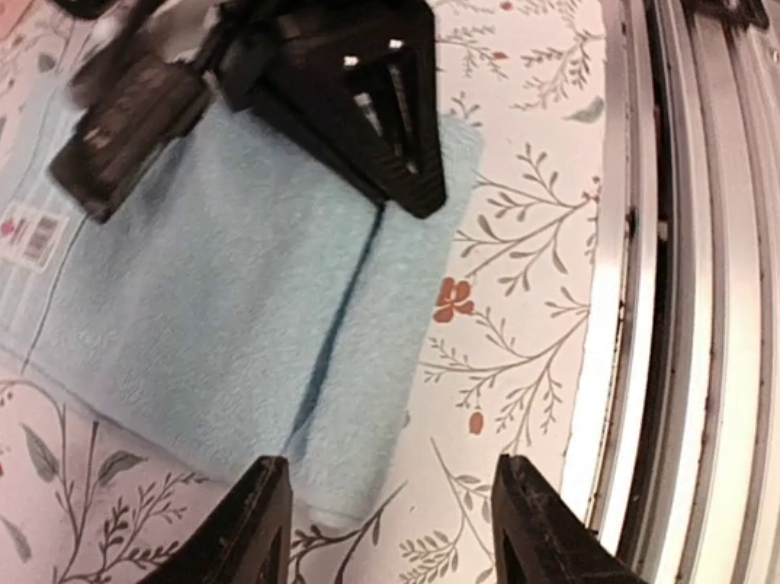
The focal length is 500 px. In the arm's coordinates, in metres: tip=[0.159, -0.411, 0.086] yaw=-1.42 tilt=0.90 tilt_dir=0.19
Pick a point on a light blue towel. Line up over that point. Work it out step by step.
Light blue towel: pixel (241, 318)
Going straight down, the gripper lands at: (402, 467)
Gap right in the image ≈ -0.059 m
Gap up in the image ≈ 0.052 m
Image right, in the arm's axes = (cos(yaw), sin(yaw)) = (cos(-1.42), sin(-1.42)) = (0.150, -0.989)
Image up, in the arm's axes = (-sin(yaw), cos(yaw)) = (0.989, 0.150)
Move = gap right · image right + gap up · image up = -0.059 · (0.150, -0.989) + 0.052 · (0.989, 0.150) = (0.043, 0.066) m
New position = tip + move = (0.159, -0.411) + (0.043, 0.066) = (0.202, -0.345) m
Length of the move = √(0.043² + 0.066²) = 0.079 m
Already lined up (within 0.02 m)? 0.079 ≥ 0.02, so no
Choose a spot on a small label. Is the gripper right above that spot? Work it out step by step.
Small label: pixel (28, 234)
Going straight down, the gripper lands at: (402, 467)
Gap right in the image ≈ -0.180 m
Gap up in the image ≈ 0.089 m
Image right, in the arm's axes = (cos(yaw), sin(yaw)) = (cos(-1.42), sin(-1.42)) = (0.150, -0.989)
Image up, in the arm's axes = (-sin(yaw), cos(yaw)) = (0.989, 0.150)
Move = gap right · image right + gap up · image up = -0.180 · (0.150, -0.989) + 0.089 · (0.989, 0.150) = (0.061, 0.191) m
New position = tip + move = (0.159, -0.411) + (0.061, 0.191) = (0.220, -0.220) m
Length of the move = √(0.061² + 0.191²) = 0.201 m
Lined up (within 0.02 m)? 0.201 ≥ 0.02, so no
